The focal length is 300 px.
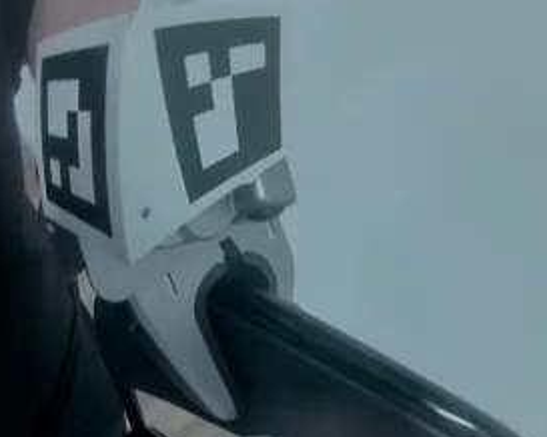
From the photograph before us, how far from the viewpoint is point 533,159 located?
43.8 cm

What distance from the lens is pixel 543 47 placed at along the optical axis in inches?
15.88

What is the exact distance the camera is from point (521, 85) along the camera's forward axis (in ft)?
1.435

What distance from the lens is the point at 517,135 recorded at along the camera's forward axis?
17.83 inches

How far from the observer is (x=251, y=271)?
199 millimetres

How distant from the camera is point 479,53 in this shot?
0.478 meters

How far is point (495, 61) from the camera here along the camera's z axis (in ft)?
1.513

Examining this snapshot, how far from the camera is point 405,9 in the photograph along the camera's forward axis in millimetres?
550

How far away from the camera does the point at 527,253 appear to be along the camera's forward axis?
456mm
